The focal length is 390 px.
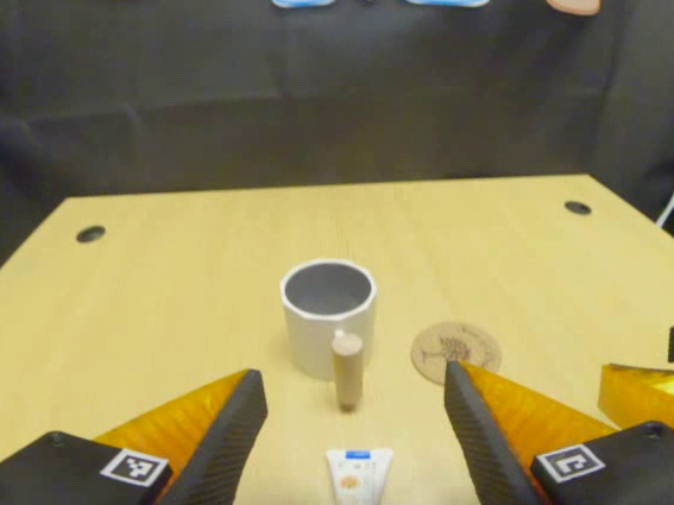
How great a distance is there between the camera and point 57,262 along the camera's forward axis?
19.18 inches

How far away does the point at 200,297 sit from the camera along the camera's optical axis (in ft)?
1.47

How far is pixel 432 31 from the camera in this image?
56.5cm

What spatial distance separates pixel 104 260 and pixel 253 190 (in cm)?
31.9

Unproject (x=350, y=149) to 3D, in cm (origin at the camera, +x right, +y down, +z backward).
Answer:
(2.4, -22.5, -70.6)

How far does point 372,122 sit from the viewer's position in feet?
2.22

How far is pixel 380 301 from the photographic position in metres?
0.45

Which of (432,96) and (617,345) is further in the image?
(432,96)

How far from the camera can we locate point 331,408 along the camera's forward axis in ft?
1.06

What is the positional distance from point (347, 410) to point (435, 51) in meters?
0.66

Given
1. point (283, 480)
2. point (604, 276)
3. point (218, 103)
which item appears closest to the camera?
point (283, 480)

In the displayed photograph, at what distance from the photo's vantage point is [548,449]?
8.4 cm

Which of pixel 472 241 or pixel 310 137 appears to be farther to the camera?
pixel 310 137

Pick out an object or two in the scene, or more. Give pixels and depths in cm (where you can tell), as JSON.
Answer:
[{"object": "round cork coaster", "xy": [455, 349], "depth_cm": 37.9}, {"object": "white cup", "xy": [328, 316]}]

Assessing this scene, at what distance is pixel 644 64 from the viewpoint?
0.51 metres

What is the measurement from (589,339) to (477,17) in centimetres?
64.7

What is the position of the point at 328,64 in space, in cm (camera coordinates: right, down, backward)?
(-1.8, -37.1, -59.1)

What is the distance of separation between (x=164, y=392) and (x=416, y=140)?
0.65 meters
